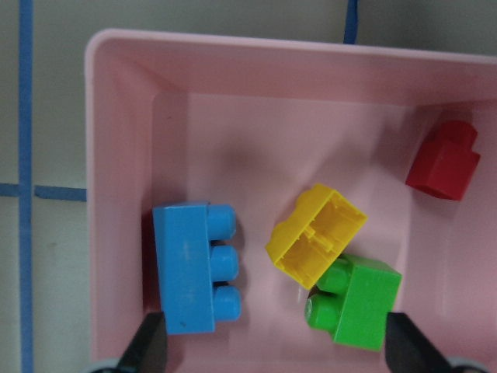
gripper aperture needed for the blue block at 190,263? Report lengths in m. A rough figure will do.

0.06 m

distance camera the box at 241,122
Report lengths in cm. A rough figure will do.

29 cm

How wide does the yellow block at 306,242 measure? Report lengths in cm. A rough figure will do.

7 cm

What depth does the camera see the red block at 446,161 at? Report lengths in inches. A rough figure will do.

11 in

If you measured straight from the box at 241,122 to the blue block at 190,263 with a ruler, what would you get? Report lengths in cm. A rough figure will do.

12 cm

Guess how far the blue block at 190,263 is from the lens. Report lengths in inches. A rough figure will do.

10 in

